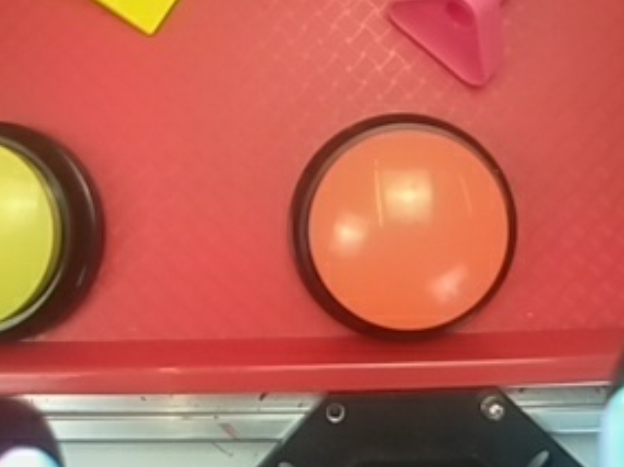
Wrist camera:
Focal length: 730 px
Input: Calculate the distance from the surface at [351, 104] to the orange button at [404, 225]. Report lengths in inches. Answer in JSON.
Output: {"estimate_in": 2.5}
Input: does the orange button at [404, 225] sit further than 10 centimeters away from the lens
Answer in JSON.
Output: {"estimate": true}
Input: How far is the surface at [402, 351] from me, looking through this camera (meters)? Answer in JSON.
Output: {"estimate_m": 0.283}
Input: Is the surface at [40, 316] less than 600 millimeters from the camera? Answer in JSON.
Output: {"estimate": true}
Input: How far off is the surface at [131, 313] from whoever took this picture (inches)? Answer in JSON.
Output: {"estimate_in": 11.5}
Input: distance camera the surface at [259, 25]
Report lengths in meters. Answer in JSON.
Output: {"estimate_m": 0.289}
